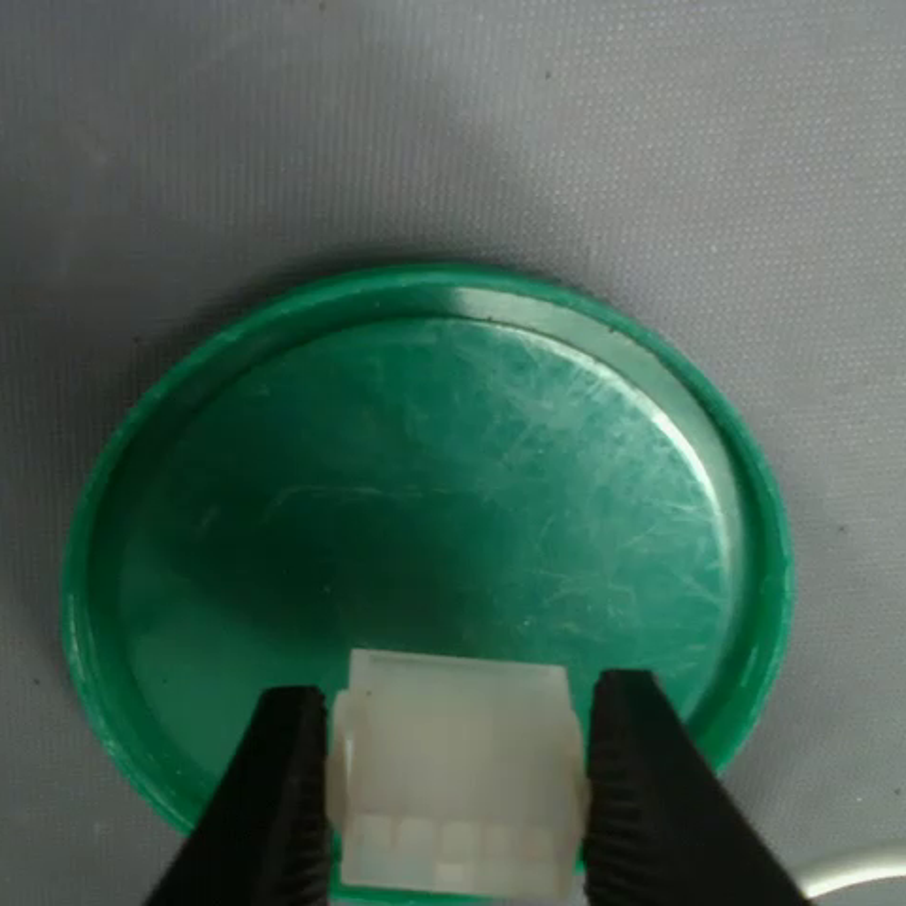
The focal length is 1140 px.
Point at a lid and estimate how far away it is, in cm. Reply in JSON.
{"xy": [421, 489], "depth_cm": 13.6}
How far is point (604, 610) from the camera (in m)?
0.143
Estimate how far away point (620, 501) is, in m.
0.137
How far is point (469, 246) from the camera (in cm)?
12.7
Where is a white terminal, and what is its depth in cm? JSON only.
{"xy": [459, 769], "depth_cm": 11.5}
